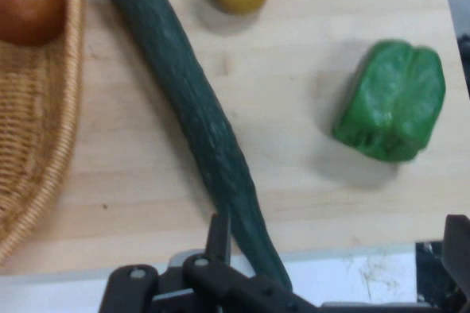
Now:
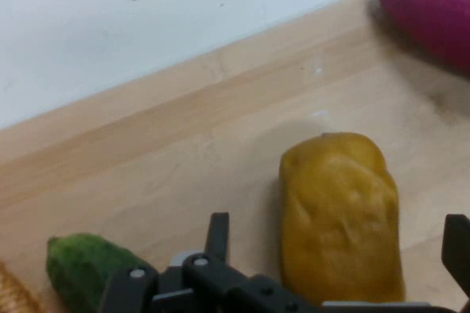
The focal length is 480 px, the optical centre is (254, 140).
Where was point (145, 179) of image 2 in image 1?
out of view
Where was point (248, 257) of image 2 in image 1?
out of view
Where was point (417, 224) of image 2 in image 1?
out of view
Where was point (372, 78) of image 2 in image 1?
out of view
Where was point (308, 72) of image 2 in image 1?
out of view
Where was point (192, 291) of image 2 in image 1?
on the gripper
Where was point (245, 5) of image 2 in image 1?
out of view
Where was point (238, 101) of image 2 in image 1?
out of view
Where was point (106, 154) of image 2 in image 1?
out of view
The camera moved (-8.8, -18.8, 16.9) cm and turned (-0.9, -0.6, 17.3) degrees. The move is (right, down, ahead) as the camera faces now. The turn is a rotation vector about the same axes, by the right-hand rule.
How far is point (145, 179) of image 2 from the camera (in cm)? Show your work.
Match in image 1: out of view, so can't triangulate
Depth ≈ 26.1 cm
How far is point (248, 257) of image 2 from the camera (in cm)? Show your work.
Match in image 1: out of view, so can't triangulate
Depth ≈ 24.7 cm
